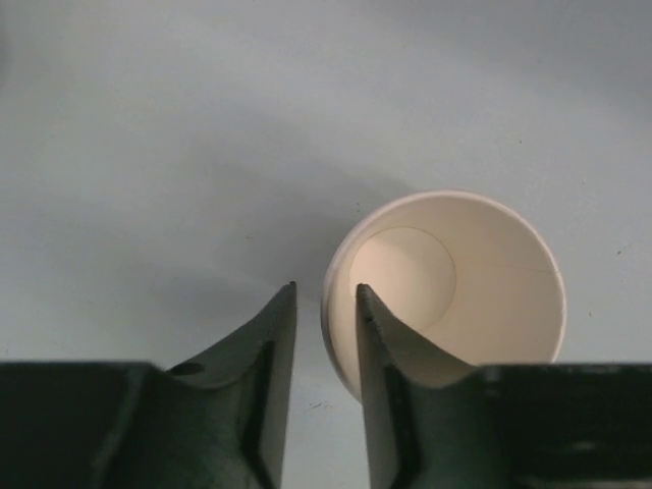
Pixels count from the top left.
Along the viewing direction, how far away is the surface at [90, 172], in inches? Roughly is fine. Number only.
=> 9
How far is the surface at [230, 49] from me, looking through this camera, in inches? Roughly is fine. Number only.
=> 9
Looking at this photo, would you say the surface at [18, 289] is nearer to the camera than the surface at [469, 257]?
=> No.
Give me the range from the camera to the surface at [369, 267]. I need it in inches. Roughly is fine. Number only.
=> 9
